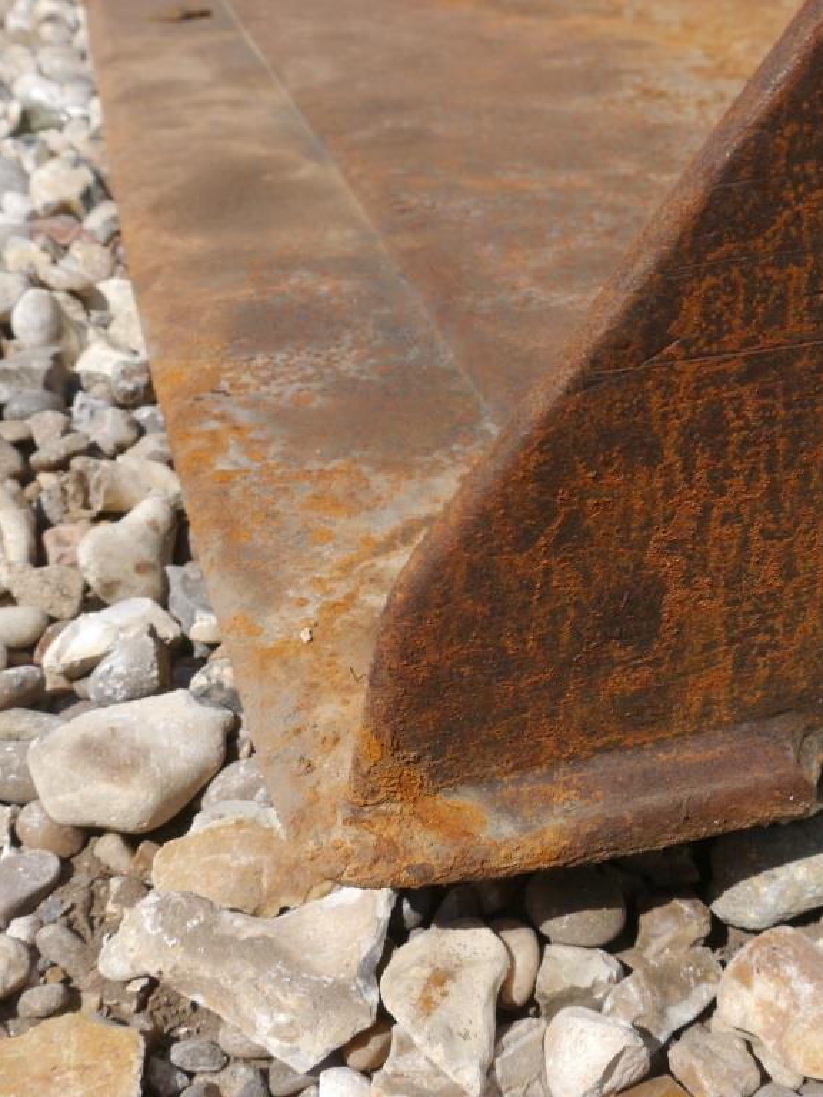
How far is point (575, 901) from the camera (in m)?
0.518
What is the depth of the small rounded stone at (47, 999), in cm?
50.7
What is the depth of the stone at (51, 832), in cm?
57.2
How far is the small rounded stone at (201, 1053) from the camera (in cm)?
48.8
